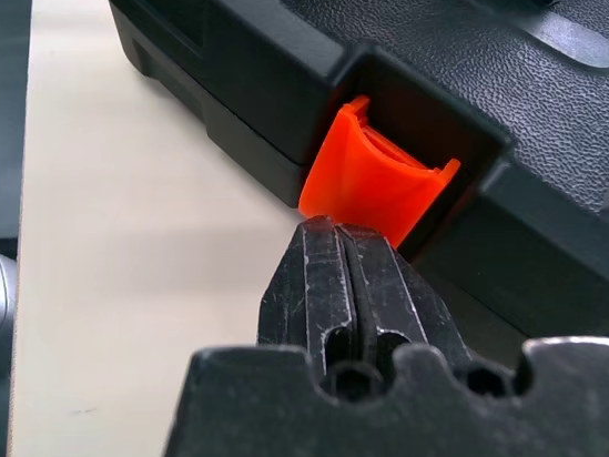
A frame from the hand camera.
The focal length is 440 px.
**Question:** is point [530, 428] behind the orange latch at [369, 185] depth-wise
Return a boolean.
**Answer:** false

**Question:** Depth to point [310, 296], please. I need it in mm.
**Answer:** 67 mm from the camera.

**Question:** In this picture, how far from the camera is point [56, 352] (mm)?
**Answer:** It's about 110 mm away.

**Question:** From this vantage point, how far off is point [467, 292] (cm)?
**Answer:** 9.9 cm, roughly.

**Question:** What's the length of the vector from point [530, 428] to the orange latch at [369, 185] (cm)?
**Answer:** ~5.7 cm

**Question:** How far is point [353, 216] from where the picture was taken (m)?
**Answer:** 0.101 m.

